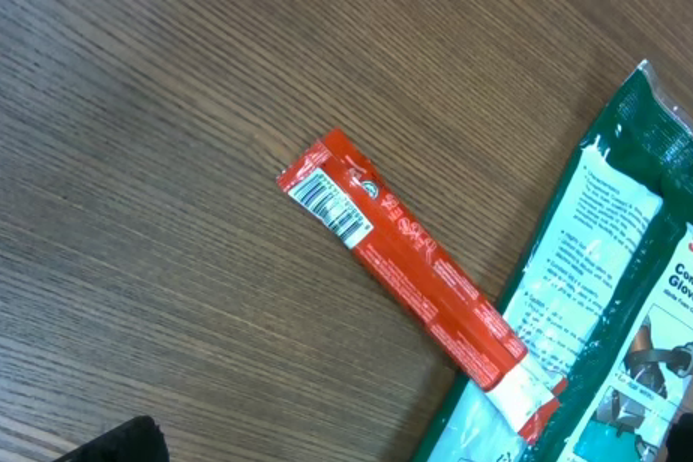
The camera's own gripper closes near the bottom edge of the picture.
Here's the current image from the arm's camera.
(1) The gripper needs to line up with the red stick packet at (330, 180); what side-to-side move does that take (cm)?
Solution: 3.5 cm to the left.
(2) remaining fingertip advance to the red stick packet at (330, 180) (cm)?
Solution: ~11.8 cm.
